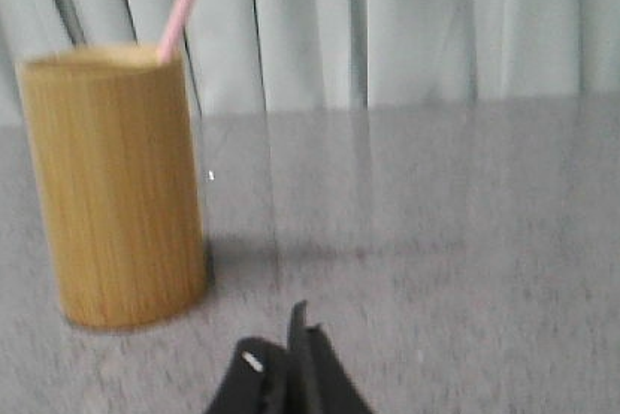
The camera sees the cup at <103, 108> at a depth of 33.9cm.
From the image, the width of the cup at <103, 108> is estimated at 7.8cm.
